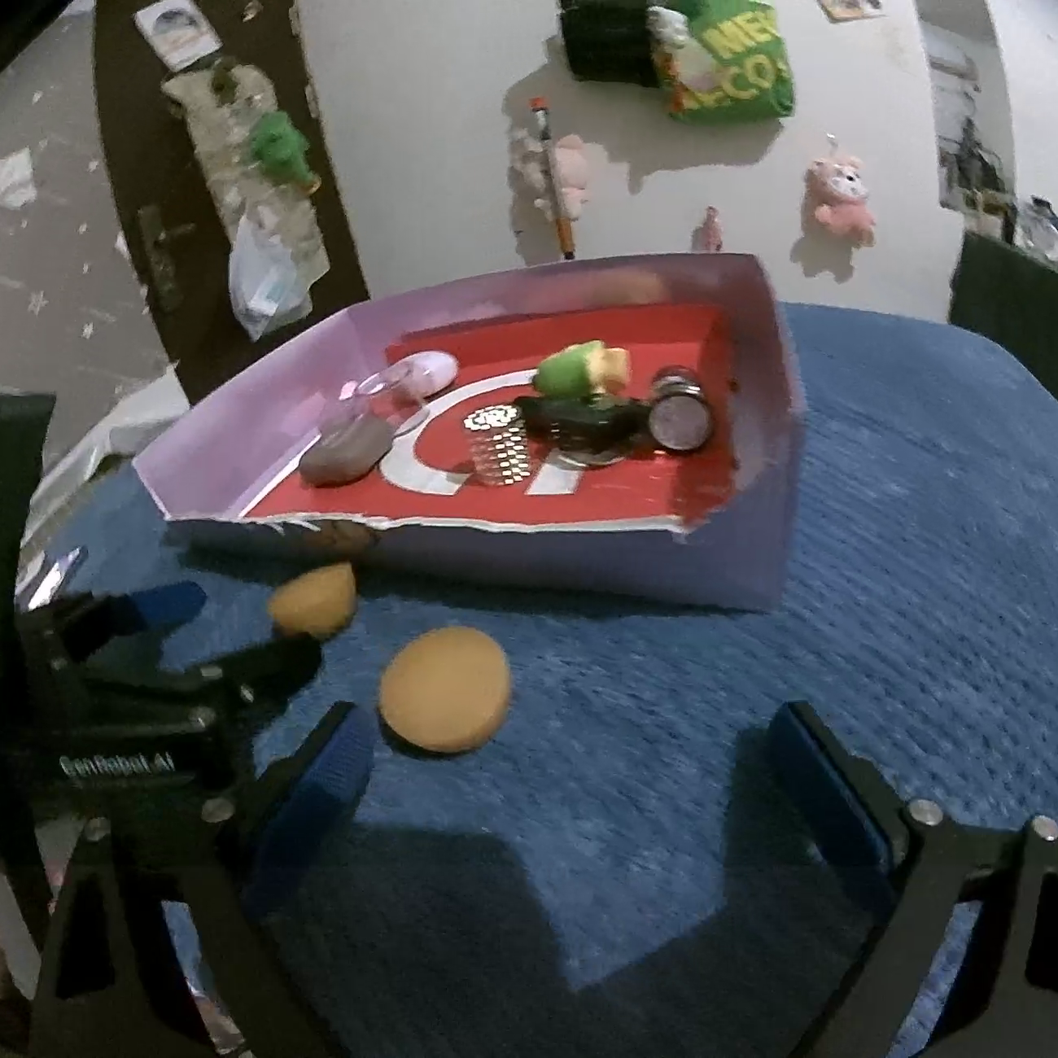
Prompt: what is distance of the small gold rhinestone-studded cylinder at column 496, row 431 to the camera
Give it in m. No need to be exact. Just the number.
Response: 0.20

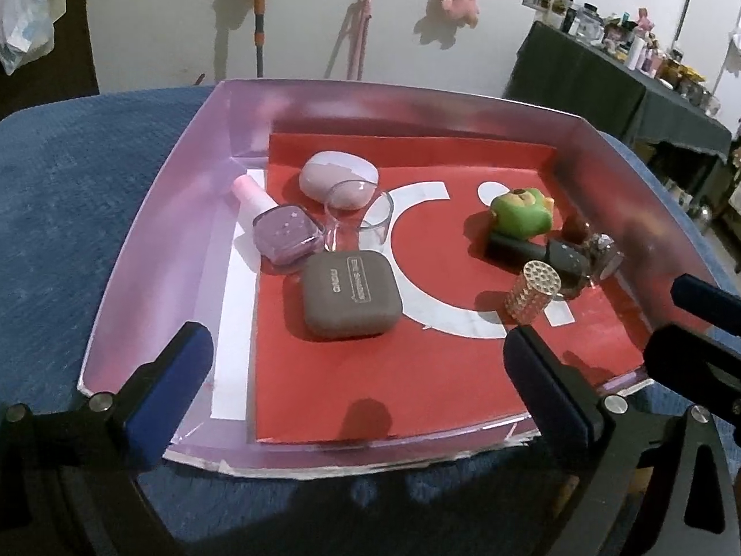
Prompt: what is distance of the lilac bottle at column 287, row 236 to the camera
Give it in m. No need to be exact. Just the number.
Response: 0.20

